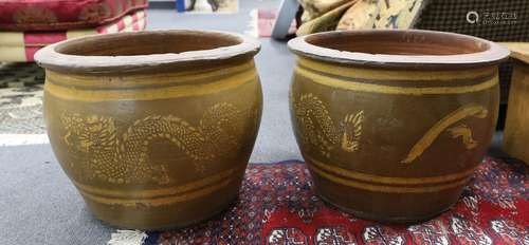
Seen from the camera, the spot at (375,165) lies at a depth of 1.42 meters.
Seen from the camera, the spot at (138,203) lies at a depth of 1.42 meters.
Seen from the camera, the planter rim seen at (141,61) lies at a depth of 1.29 meters.
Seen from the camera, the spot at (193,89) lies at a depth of 1.35 meters.
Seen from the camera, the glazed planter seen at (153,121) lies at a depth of 1.33 meters.
